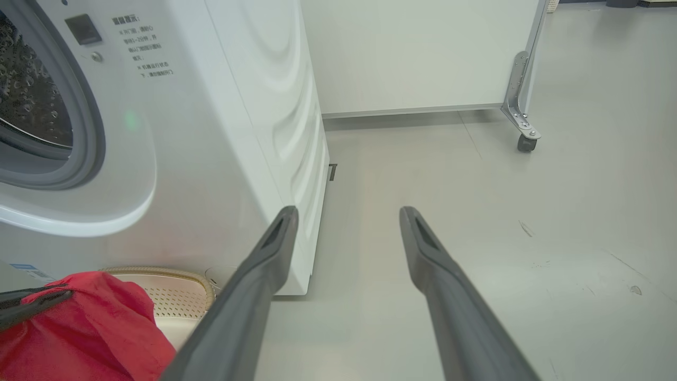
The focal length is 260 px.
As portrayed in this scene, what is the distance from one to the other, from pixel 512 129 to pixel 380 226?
608 mm

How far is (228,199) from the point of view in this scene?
302 millimetres

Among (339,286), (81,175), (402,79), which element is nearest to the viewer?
(81,175)

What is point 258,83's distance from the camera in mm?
320

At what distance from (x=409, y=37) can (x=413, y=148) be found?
0.32 meters

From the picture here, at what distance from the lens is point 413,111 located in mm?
885

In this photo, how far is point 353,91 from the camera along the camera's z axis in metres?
0.86

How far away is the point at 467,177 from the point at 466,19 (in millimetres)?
435

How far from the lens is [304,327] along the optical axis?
46.5cm

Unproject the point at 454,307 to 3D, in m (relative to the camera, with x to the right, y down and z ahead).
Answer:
(0.032, 0.026, 0.068)

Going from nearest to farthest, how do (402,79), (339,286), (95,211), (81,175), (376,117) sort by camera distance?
(81,175)
(95,211)
(339,286)
(402,79)
(376,117)

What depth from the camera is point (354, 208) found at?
675mm

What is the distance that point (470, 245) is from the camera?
54.0cm

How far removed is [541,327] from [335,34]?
2.798 feet

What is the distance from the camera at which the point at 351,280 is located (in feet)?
1.71

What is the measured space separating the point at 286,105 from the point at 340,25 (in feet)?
1.58

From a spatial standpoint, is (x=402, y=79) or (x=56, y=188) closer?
(x=56, y=188)

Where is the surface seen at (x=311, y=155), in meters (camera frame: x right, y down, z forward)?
(-0.053, -0.124, 0.584)

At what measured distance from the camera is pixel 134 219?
34.1 centimetres

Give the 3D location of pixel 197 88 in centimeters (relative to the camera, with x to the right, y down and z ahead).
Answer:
(-11.4, -10.2, 21.4)

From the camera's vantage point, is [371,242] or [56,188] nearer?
[56,188]

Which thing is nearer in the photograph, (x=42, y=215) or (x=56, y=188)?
(x=56, y=188)

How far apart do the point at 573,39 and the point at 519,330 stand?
1855mm
